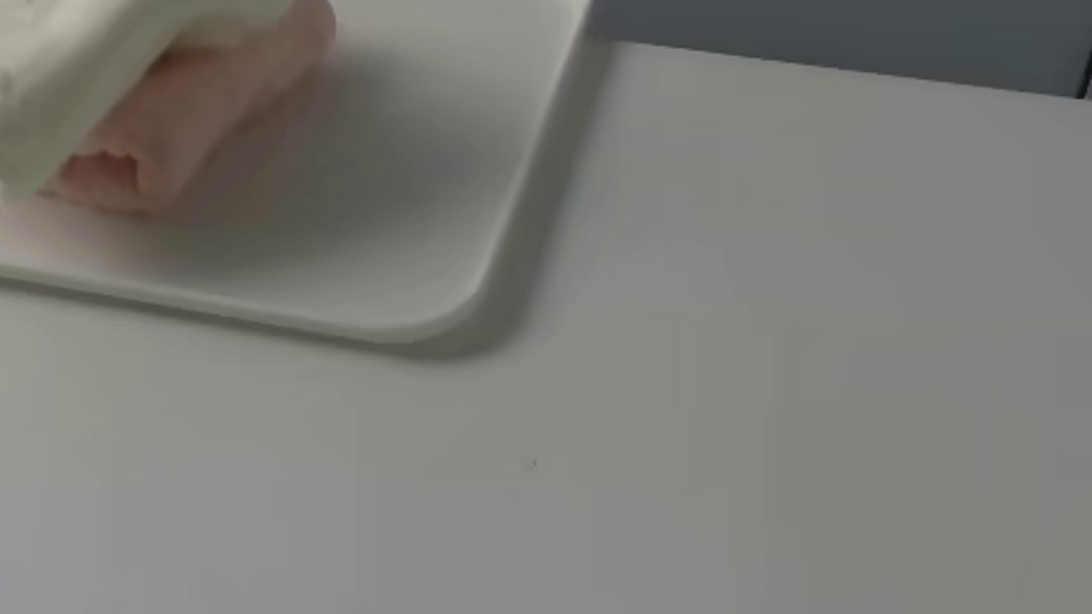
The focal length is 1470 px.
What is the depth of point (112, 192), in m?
0.55
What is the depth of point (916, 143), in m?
0.63
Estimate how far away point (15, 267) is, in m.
0.53
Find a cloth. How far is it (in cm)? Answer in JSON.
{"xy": [30, 10], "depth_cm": 52.9}
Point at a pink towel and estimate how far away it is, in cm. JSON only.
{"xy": [131, 168], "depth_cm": 55.3}
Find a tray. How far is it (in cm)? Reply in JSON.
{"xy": [351, 218], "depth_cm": 57.7}
